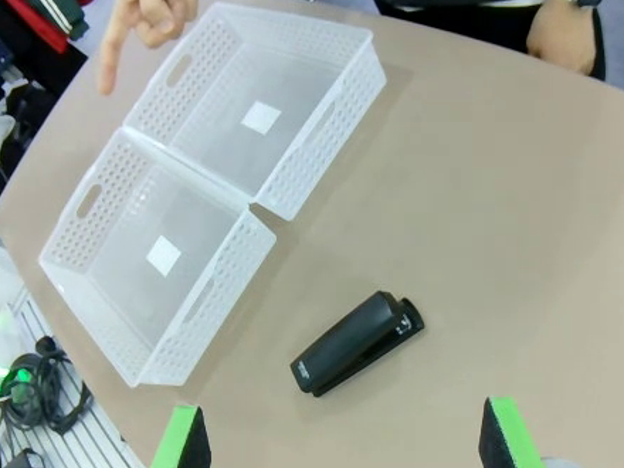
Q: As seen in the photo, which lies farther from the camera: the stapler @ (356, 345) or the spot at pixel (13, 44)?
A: The spot at pixel (13, 44)
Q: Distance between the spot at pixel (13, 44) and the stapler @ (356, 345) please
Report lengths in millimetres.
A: About 1856 millimetres
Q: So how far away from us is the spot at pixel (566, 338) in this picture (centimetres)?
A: About 37.2 centimetres
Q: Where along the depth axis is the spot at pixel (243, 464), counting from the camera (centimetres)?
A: About 46.4 centimetres
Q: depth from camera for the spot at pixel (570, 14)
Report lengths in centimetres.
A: About 48.3 centimetres
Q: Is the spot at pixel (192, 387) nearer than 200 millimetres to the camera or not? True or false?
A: False
